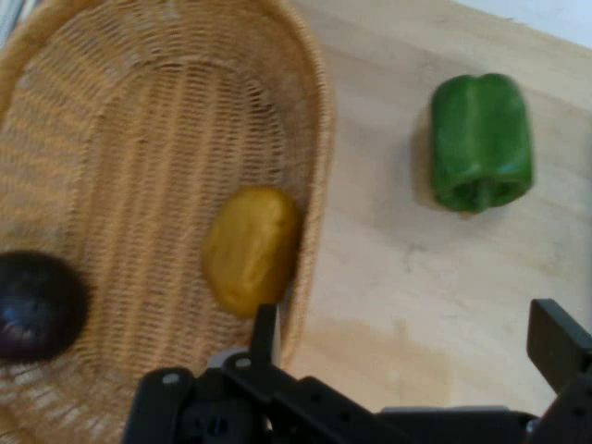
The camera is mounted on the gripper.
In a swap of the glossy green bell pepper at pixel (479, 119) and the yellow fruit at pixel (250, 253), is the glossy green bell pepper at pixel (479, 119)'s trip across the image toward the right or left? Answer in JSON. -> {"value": "left"}
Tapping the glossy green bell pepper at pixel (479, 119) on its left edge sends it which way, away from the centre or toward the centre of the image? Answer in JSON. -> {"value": "away from the centre"}
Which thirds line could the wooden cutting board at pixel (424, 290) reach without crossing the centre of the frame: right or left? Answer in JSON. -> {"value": "right"}
